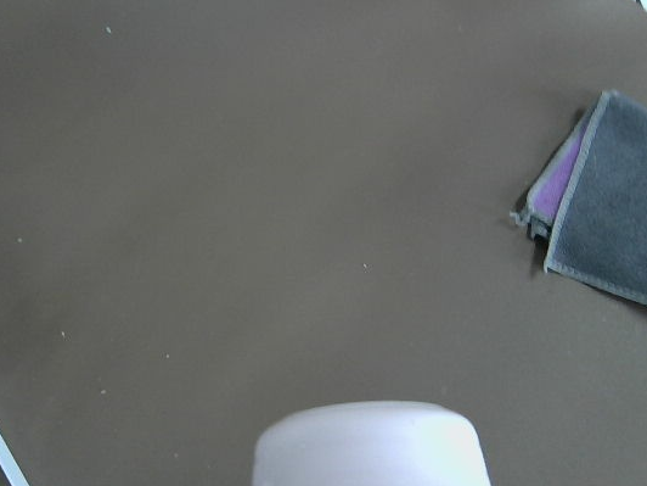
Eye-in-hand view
point <633, 109> or point <140, 44> in front	Point <633, 109>.
point <473, 331> camera range	0.363 metres.
estimated 3D distance, point <578, 94> to point <114, 116>	0.346 metres.
farther target (point <35, 436>, point <114, 116>)	Point <114, 116>.
point <578, 94> distance from viewpoint	0.404 metres.
camera-to-point <511, 211> distance	0.383 metres.
